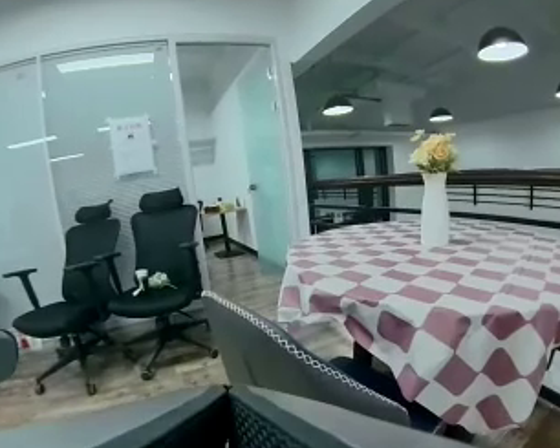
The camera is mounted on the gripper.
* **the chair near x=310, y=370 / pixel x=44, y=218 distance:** 2.3 m.
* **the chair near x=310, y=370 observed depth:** 0.3 m.
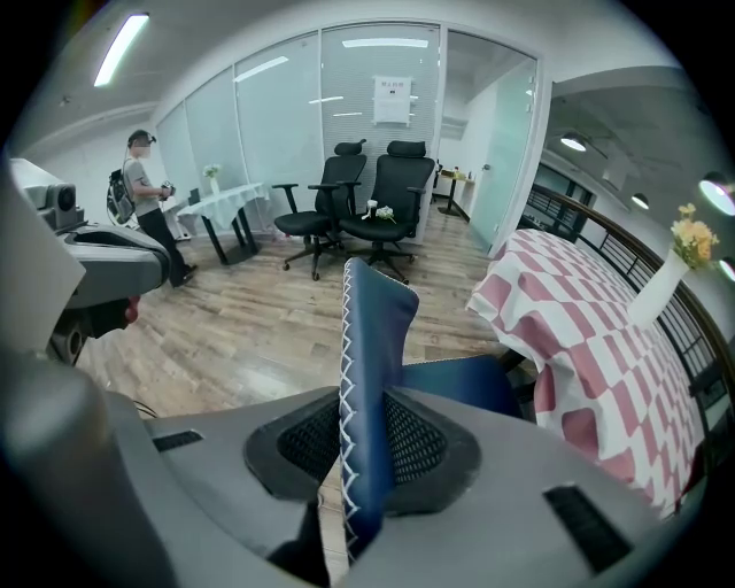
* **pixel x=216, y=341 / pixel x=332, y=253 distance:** 1.2 m.
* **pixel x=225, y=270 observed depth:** 1.6 m.
